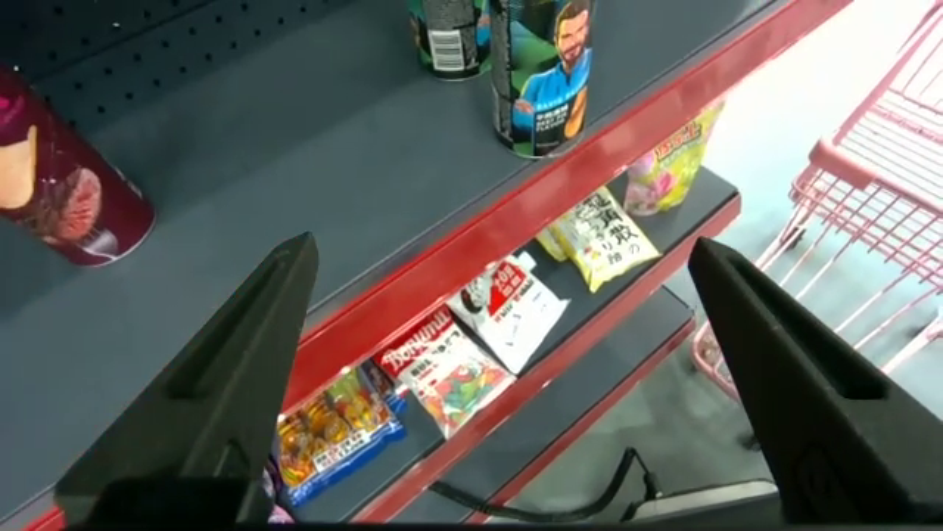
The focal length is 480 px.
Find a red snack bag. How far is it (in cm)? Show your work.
Position in the image: (433, 360)
Endpoints: (416, 395), (473, 342)
Size in the image = √((473 − 416)² + (395 − 342)²) = 78 px
Physical size ≈ 10.8 cm
Depth = focal length × physical size / size in the image = 480 × 10.8 / 78 = 66.5 cm
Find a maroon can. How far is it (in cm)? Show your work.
Position in the image: (69, 198)
Endpoints: (11, 218), (85, 140)
Size in the image = √((85 − 11)² + (218 − 140)²) = 108 px
Physical size ≈ 6.1 cm
Depth = focal length × physical size / size in the image = 480 × 6.1 / 108 = 27.1 cm
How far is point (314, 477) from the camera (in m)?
0.618
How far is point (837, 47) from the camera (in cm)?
172.9
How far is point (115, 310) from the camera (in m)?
0.314
